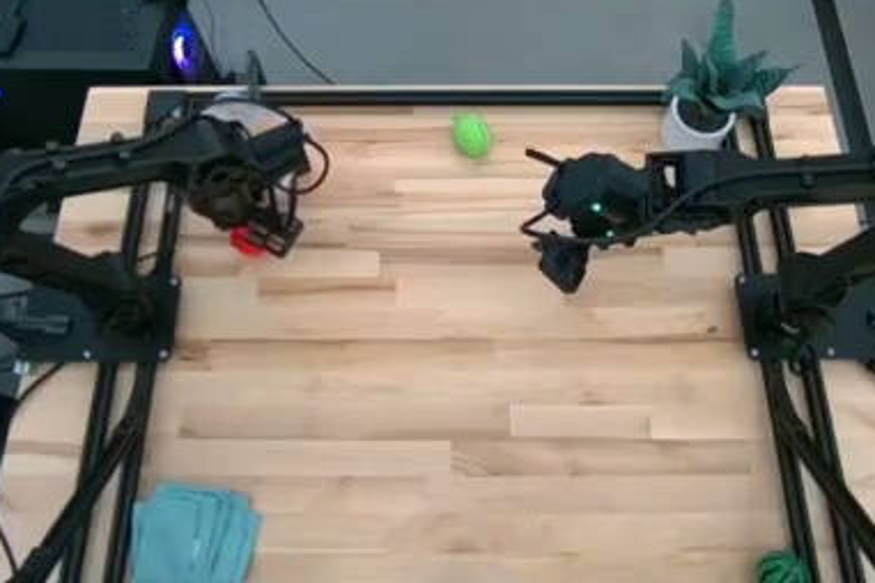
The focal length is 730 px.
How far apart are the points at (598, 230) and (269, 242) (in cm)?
41.3
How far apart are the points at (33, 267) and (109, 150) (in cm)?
16.7
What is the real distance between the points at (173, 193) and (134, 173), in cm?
21.3
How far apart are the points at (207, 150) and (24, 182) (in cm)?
17.5
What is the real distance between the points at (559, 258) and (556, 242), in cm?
2.1
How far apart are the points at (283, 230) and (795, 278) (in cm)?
64.4
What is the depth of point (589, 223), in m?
0.84
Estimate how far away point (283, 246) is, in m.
0.94
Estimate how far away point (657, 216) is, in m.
0.73
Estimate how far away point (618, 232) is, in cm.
81.4
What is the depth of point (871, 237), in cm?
80.6
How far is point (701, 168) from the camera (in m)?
0.72
